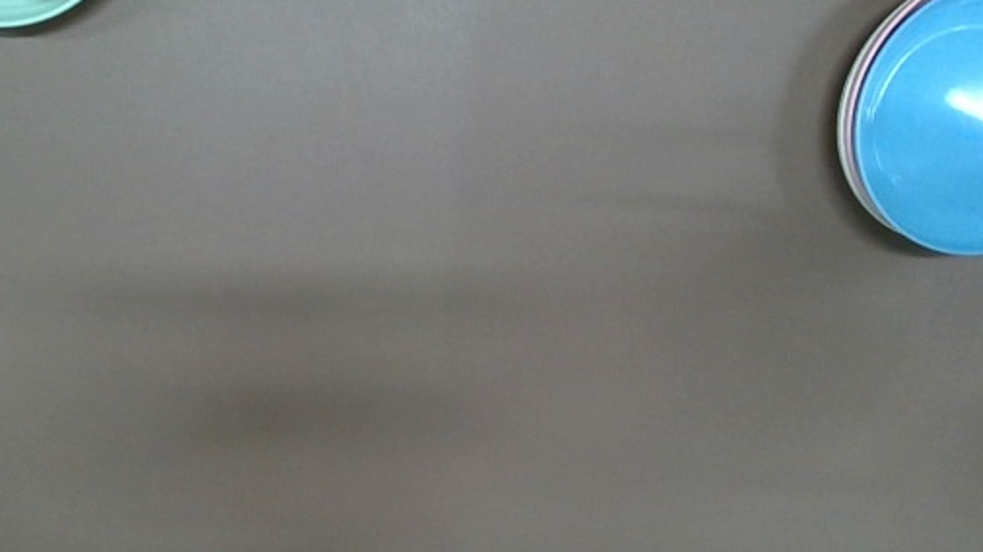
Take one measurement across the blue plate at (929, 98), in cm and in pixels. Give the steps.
Real size ≈ 17.9 cm
Opposite edges: (926, 2), (926, 245)
Size in pixels = 245 − 2 = 243 px
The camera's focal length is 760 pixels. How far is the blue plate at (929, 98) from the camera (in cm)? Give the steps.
Distance from the camera = focal length × real size / size in pixels = 760 × 17.9 / 243 = 56.0 cm
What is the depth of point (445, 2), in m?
0.54
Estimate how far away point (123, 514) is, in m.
0.61
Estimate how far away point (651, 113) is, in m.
0.57
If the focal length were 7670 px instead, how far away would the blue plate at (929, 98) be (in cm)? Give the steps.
Distance from the camera = focal length × real size / size in pixels = 7670 × 17.9 / 243 = 565.0 cm
